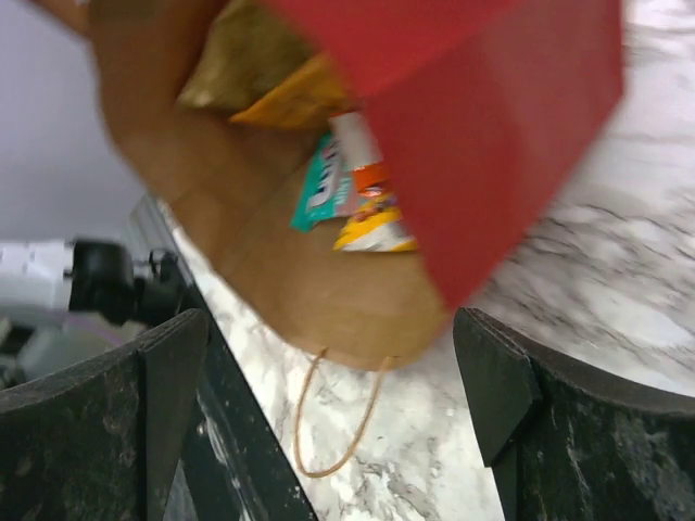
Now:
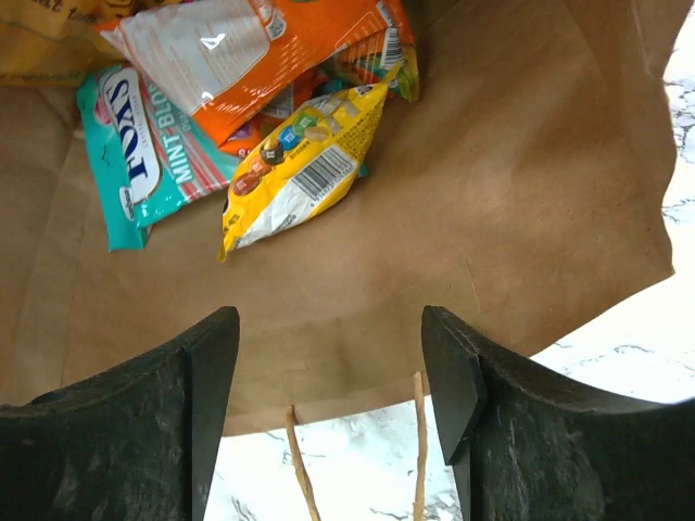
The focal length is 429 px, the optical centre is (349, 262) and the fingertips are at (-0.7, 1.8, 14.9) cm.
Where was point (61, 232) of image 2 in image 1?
[274, 207]
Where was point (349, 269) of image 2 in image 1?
[398, 289]
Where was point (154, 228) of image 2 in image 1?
[318, 224]
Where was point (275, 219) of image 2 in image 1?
[369, 242]
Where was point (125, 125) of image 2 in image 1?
[329, 163]
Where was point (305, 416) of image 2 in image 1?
[333, 357]
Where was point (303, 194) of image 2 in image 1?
[390, 235]
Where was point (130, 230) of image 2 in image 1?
[303, 219]
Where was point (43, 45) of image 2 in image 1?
[303, 118]
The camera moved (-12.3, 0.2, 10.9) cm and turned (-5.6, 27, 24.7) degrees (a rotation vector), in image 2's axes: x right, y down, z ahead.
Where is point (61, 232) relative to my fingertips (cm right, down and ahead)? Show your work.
In image 1: (274, 207)
Lens distortion: small
With the camera's turn undone = (274, 207) rotated by (5.6, -27, -24.7) degrees = (-3, 243)
Disparity in x = -3 - 61 = -64 px
Pixels from centre = -3 - 349 = -352 px
Depth = (focal length * move right - pixels from centre * move ahead) / disparity = (429 * (-12.3) - (-352) * 10.9) / (-64) = (-5276.7 - (-3836.8)) / (-64) = -1439.9 / (-64) = 22.5 cm
Right of the camera ≈ -15.3 cm
Down from the camera ≈ -1.6 cm
From the fingertips = (right, down, depth) - fingertips = (-15.3, -1.6, 22.5) - (-0.7, 1.8, 14.9) = (-14.6, -3.4, 7.6) cm
Between the fingers? no
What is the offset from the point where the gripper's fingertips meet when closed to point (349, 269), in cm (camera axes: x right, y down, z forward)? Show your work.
In image 1: (398, 289)
Lens distortion: small
With the camera's turn undone = (398, 289) rotated by (5.6, -27, -24.7) degrees = (193, 269)
Disparity in x = 193 - 349 = -156 px
Pixels from centre = 193 - 349 = -156 px
Depth = (focal length * move right - pixels from centre * move ahead) / disparity = (429 * (-12.3) - (-156) * 10.9) / (-156) = (-5276.7 - (-1700.4)) / (-156) = -3576.3 / (-156) = 22.9 cm
Right of the camera = (x - centre x) * depth / focal length = (349 - 349) * 22.9 / 429 = 0.0 cm
Down from the camera = (y - centre y) * depth / focal length = (269 - 262) * 22.9 / 429 = 0.4 cm
From the fingertips = (right, down, depth) - fingertips = (0.0, 0.4, 22.9) - (-0.7, 1.8, 14.9) = (0.7, -1.4, 8.0) cm
Between the fingers? no
